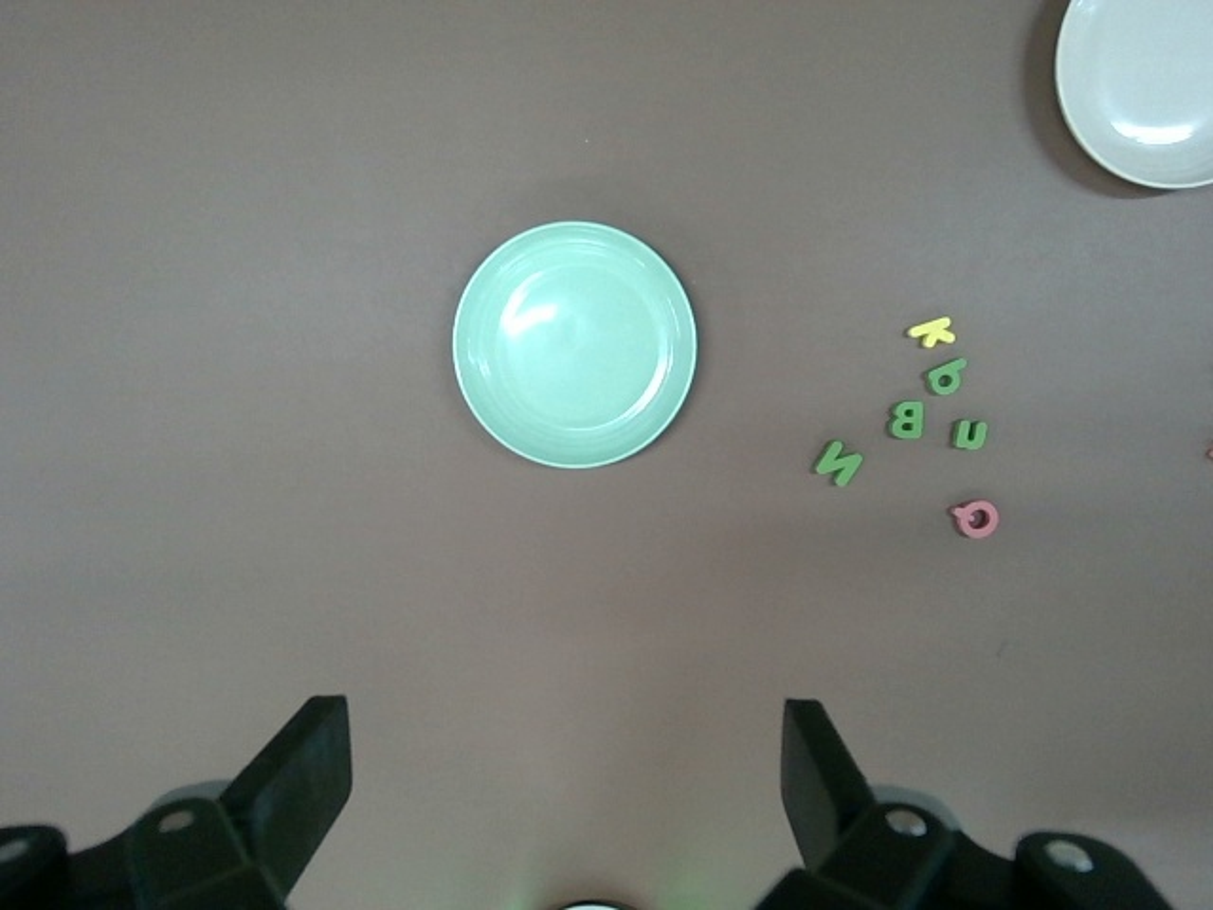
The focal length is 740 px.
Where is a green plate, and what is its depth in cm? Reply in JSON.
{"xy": [573, 342], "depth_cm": 62.0}
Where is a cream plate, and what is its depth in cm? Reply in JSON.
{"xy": [1147, 86], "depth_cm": 56.9}
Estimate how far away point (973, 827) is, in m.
0.682
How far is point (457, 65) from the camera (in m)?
0.591
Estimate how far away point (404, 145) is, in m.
0.602
